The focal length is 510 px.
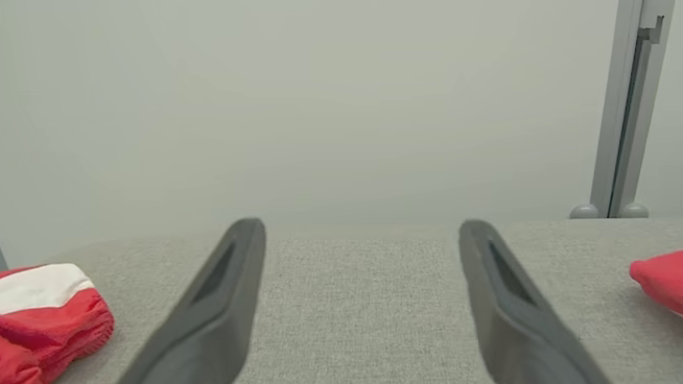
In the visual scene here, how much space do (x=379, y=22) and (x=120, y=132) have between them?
40.6 centimetres

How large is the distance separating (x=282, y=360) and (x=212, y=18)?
0.519 meters

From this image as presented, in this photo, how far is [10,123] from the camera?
782mm

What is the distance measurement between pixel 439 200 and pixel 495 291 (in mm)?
676

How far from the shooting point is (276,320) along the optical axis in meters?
0.334

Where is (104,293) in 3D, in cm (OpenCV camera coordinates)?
(-17.9, 7.8, 40.0)

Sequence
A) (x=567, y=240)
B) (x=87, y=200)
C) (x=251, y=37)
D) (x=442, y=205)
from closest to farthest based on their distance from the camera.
1. (x=567, y=240)
2. (x=251, y=37)
3. (x=442, y=205)
4. (x=87, y=200)

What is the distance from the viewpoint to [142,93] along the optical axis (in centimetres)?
73.7

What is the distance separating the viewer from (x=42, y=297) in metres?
0.326

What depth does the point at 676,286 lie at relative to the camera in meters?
0.267

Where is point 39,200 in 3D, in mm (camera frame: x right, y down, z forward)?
(-474, 14, 833)

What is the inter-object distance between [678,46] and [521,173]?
25.4 cm

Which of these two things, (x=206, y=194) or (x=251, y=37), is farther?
(x=206, y=194)

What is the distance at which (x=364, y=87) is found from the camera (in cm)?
69.3

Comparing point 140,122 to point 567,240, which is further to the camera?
point 140,122

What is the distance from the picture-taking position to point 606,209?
721mm

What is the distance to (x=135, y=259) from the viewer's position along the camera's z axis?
1.499ft

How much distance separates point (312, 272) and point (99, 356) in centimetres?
15.0

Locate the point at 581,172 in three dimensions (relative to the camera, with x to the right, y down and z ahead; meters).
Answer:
(0.341, -0.027, 0.706)

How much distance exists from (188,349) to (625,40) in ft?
2.329

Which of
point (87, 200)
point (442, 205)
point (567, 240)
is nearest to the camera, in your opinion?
point (567, 240)

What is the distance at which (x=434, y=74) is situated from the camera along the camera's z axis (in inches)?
26.58
